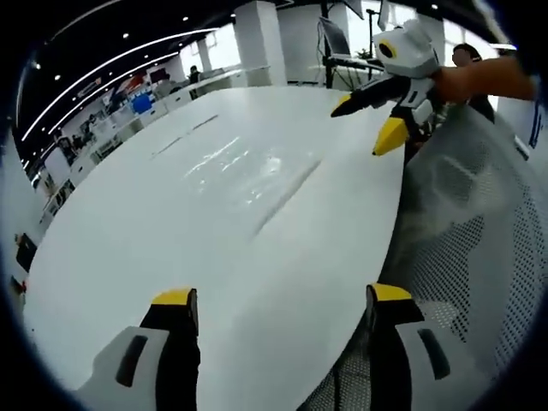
> Out of the glossy white table at (128,257) and the point at (353,137), which is closer in?
the glossy white table at (128,257)
> Out of the point at (252,138) and the broad white tabletop at (171,231), which is closer in?
the broad white tabletop at (171,231)
> Out of the point at (304,69) and the point at (330,303), which is closer in?
the point at (330,303)
